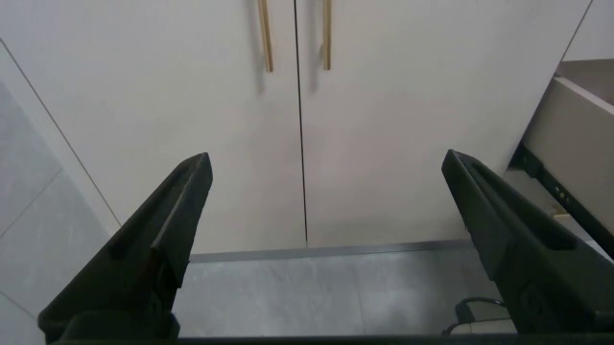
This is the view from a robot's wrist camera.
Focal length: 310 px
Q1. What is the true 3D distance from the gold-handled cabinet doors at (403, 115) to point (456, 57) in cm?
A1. roughly 11.5 cm

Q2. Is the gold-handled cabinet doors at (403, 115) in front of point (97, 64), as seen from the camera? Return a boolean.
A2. false

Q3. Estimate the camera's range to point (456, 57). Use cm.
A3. roughly 46.3 cm

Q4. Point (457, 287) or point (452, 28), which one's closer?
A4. point (452, 28)

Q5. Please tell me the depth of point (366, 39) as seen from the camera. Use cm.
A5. roughly 43.9 cm

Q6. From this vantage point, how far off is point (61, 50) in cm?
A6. roughly 41.7 cm

